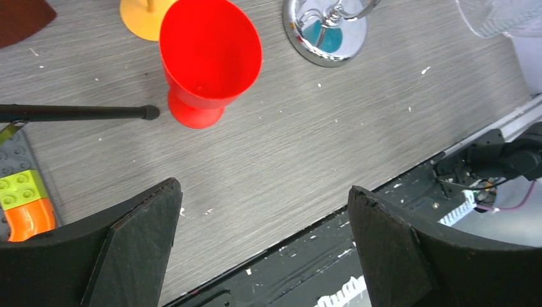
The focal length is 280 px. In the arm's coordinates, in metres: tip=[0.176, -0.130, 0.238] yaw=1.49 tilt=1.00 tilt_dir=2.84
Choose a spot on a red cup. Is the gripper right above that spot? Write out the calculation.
Red cup: pixel (209, 44)
Spot straight below the gripper: (210, 182)
Gap right in the image ≈ -0.018 m
Gap up in the image ≈ 0.136 m
Image right, in the arm's axes = (cos(yaw), sin(yaw)) = (cos(1.49), sin(1.49)) = (0.081, 0.997)
Image up, in the arm's axes = (-sin(yaw), cos(yaw)) = (-0.997, 0.081)
Move = gap right · image right + gap up · image up = -0.018 · (0.081, 0.997) + 0.136 · (-0.997, 0.081) = (-0.137, -0.007) m
Target = tip + move = (0.176, -0.130) + (-0.137, -0.007) = (0.039, -0.137) m
Length of the move = √((-0.137)² + (-0.007)²) = 0.137 m
Lined up (within 0.02 m)? 0.137 ≥ 0.02, so no
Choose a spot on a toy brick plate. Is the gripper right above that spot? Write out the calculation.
Toy brick plate: pixel (17, 160)
Spot straight below the gripper: (210, 182)
Gap right in the image ≈ -0.206 m
Gap up in the image ≈ 0.025 m
Image right, in the arm's axes = (cos(yaw), sin(yaw)) = (cos(1.49), sin(1.49)) = (0.081, 0.997)
Image up, in the arm's axes = (-sin(yaw), cos(yaw)) = (-0.997, 0.081)
Move = gap right · image right + gap up · image up = -0.206 · (0.081, 0.997) + 0.025 · (-0.997, 0.081) = (-0.042, -0.203) m
Target = tip + move = (0.176, -0.130) + (-0.042, -0.203) = (0.134, -0.333) m
Length of the move = √((-0.042)² + (-0.203)²) = 0.207 m
Lined up (within 0.02 m)? 0.207 ≥ 0.02, so no
